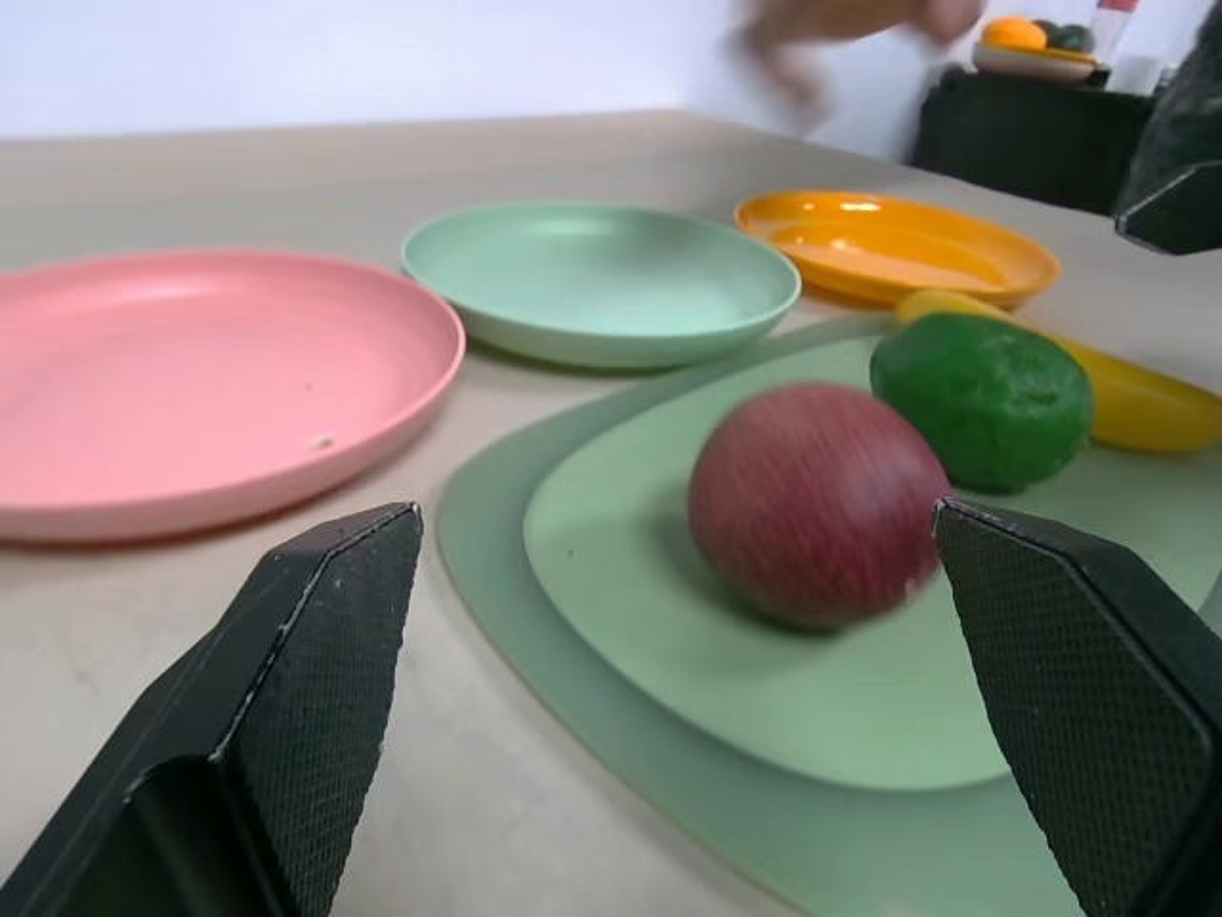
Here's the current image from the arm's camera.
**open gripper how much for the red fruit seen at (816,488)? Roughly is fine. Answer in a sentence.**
A gripper closing on the red fruit seen at (816,488) needs an opening of about 6 cm.

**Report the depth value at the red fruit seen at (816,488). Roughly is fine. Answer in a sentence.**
The camera sees the red fruit seen at (816,488) at a depth of 17 cm.

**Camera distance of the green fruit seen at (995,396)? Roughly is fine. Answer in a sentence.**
The distance between the lens and the green fruit seen at (995,396) is 23 cm.

